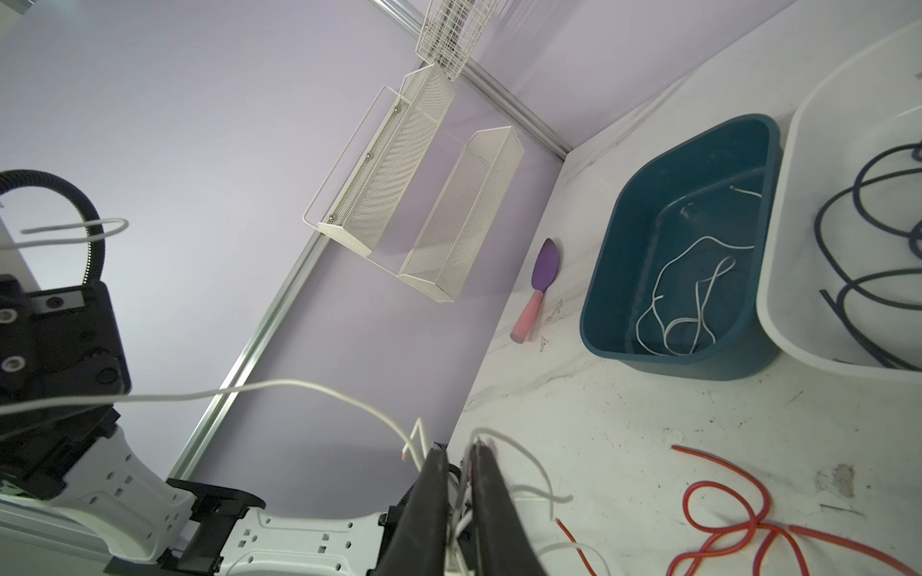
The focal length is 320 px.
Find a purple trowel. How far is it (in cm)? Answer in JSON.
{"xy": [549, 257], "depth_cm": 61.6}
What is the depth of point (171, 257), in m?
0.532
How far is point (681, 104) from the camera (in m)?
0.508
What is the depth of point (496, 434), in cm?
51.2
